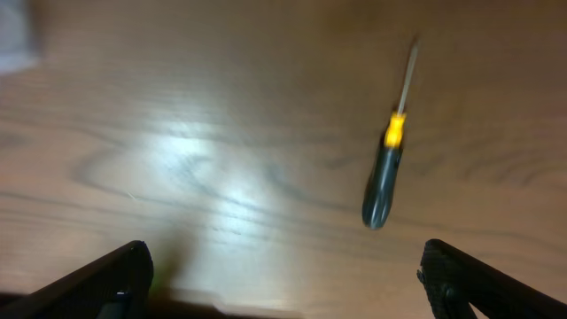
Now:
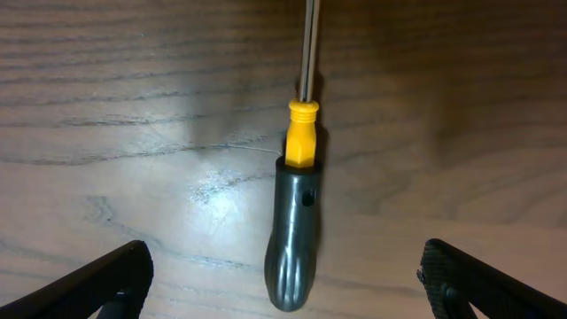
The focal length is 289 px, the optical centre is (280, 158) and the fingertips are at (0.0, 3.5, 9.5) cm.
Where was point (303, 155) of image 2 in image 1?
[395, 141]
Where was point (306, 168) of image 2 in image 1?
[395, 148]
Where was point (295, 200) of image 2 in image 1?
[389, 164]
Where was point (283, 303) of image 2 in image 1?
[374, 223]
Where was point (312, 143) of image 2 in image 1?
[400, 136]
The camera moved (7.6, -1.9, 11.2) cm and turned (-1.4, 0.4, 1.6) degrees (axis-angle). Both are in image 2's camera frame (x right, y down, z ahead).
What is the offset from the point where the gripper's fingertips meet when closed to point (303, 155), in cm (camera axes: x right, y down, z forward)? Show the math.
Match in image 1: (395, 141)
Lens distortion: small
Without the rotation = (395, 141) rotated by (1.4, -0.4, -1.6) degrees = (392, 131)
Parallax in x = 392 - 303 = 89 px
Pixels from centre = 392 - 280 = 112 px
Depth = (focal length * move right - pixels from centre * move ahead) / parallax = (289 * 7.6 - 112 * 11.2) / 89 = (2196.4 - 1254.4) / 89 = 942 / 89 = 10.6 cm
Right of the camera = (x - centre x) * depth / focal length = (303 - 280) * 10.6 / 289 = 0.8 cm
Down from the camera = (y - centre y) * depth / focal length = (155 - 158) * 10.6 / 289 = -0.1 cm
Offset = (right, down, depth) - fingertips = (0.8, -0.1, 10.6) - (0.0, 3.5, 9.5) = (0.8, -3.6, 1.1) cm
Would the fingertips close on that exact spot? no
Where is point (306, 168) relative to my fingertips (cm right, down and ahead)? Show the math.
Match in image 1: (395, 148)
Lens distortion: small
Without the rotation = (395, 148) rotated by (1.4, -0.4, -1.6) degrees = (392, 138)
Parallax in x = 392 - 306 = 86 px
Pixels from centre = 392 - 280 = 112 px
Depth = (focal length * move right - pixels from centre * move ahead) / parallax = (289 * 7.6 - 112 * 11.2) / 86 = (2196.4 - 1254.4) / 86 = 942 / 86 = 11.0 cm
Right of the camera = (x - centre x) * depth / focal length = (306 - 280) * 11.0 / 289 = 1.0 cm
Down from the camera = (y - centre y) * depth / focal length = (168 - 158) * 11.0 / 289 = 0.4 cm
Offset = (right, down, depth) - fingertips = (1.0, 0.4, 11.0) - (0.0, 3.5, 9.5) = (1.0, -3.1, 1.5) cm
Would the fingertips close on that exact spot? no
